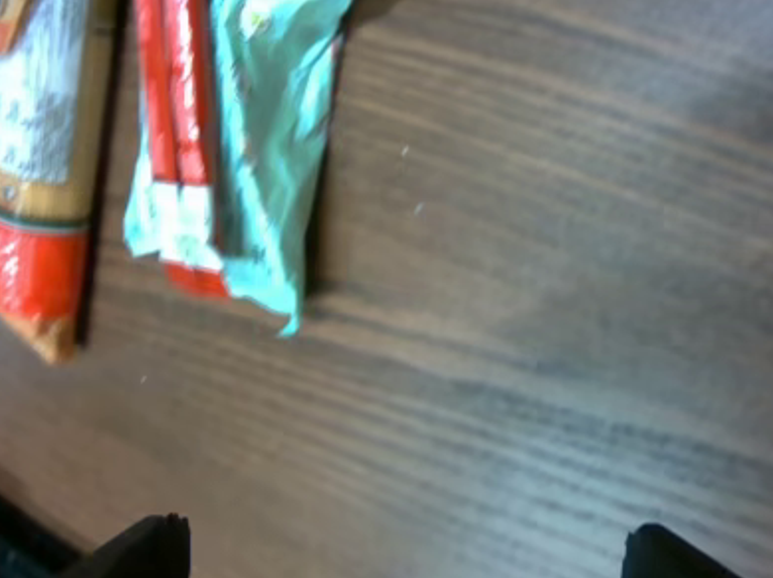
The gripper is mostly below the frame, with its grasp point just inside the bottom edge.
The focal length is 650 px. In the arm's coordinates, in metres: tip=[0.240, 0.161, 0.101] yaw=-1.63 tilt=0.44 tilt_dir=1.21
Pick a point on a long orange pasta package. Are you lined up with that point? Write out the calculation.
Long orange pasta package: at (16, 101)
Where the gripper would land: (561, 337)
Offset right in the image ≈ -0.188 m
Offset up in the image ≈ 0.067 m
Image right, in the arm's axes = (cos(yaw), sin(yaw)) = (cos(-1.63), sin(-1.63)) = (-0.059, -0.998)
Image up, in the arm's axes = (-sin(yaw), cos(yaw)) = (0.998, -0.059)
Move = offset right × image right + offset up × image up = -0.188 × (-0.059, -0.998) + 0.067 × (0.998, -0.059) = (0.078, 0.184) m
Goal = tip + move = (0.240, 0.161) + (0.078, 0.184) = (0.318, 0.345) m
Distance to move = √(0.078² + 0.184²) = 0.200 m
Lined up (within 0.02 m)? 0.200 ≥ 0.02, so no
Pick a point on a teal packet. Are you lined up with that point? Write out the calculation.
Teal packet: at (280, 2)
Where the gripper would land: (561, 337)
Offset right in the image ≈ -0.072 m
Offset up in the image ≈ 0.090 m
Image right, in the arm's axes = (cos(yaw), sin(yaw)) = (cos(-1.63), sin(-1.63)) = (-0.059, -0.998)
Image up, in the arm's axes = (-sin(yaw), cos(yaw)) = (0.998, -0.059)
Move = offset right × image right + offset up × image up = -0.072 × (-0.059, -0.998) + 0.090 × (0.998, -0.059) = (0.094, 0.067) m
Goal = tip + move = (0.240, 0.161) + (0.094, 0.067) = (0.334, 0.228) m
Distance to move = √(0.094² + 0.067²) = 0.115 m
Lined up (within 0.02 m)? 0.115 ≥ 0.02, so no
